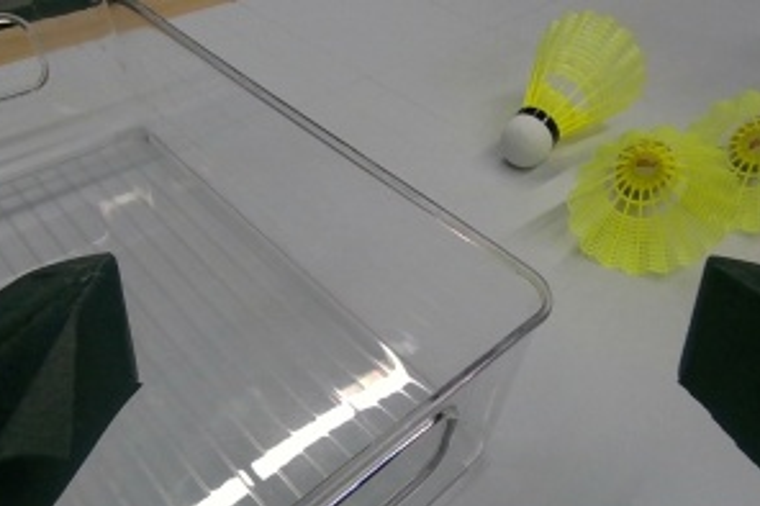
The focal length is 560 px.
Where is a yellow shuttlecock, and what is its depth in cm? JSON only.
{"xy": [589, 78], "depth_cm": 29.0}
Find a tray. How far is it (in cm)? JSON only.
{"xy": [335, 314], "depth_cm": 22.5}
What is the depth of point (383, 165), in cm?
29.3
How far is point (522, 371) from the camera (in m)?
0.21
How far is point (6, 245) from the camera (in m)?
0.24
